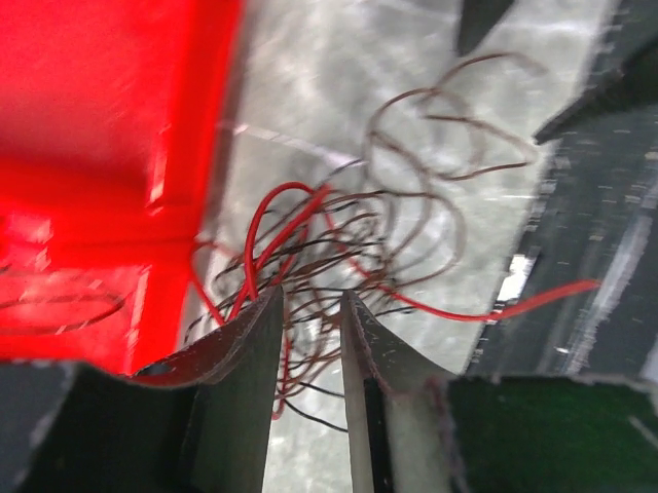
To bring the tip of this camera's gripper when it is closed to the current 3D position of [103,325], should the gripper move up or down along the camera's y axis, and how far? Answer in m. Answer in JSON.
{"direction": "down", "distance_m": 0.025}

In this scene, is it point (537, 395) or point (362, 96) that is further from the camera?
point (362, 96)

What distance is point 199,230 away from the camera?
18.7cm

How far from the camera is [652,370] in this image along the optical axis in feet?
0.88

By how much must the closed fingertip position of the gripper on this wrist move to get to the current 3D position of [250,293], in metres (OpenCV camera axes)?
(-0.034, 0.005, 0.058)

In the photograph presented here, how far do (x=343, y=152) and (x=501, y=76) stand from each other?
0.305ft

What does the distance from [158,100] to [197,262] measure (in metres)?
0.09

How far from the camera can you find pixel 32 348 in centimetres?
22.2

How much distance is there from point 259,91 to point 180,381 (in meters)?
0.17

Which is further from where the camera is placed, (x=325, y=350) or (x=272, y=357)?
(x=325, y=350)

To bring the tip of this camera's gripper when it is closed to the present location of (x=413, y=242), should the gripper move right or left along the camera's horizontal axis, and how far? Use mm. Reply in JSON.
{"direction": "right", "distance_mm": 55}

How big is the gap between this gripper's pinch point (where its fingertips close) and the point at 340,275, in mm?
84

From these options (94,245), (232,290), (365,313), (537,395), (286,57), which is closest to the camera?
(537,395)

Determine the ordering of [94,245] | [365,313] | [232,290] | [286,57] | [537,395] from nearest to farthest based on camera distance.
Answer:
[537,395]
[365,313]
[94,245]
[286,57]
[232,290]

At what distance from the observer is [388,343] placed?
0.303ft

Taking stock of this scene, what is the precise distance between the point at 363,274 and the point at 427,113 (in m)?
0.10

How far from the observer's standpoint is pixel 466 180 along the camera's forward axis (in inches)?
8.87

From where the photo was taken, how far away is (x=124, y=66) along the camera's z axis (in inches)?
7.53

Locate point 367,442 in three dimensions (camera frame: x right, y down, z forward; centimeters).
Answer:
(0.6, 2.8, 5.8)

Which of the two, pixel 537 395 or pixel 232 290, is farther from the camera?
pixel 232 290

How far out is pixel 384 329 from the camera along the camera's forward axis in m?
0.10

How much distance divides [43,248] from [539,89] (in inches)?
9.55

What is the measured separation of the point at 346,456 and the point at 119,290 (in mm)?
178

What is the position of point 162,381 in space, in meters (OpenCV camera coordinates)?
(-0.027, 0.021, 0.065)

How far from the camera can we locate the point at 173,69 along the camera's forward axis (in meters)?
0.15

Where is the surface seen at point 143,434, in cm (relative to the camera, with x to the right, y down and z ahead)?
(-2.1, 2.2, 4.6)

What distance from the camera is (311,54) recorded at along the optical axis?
20.0 cm
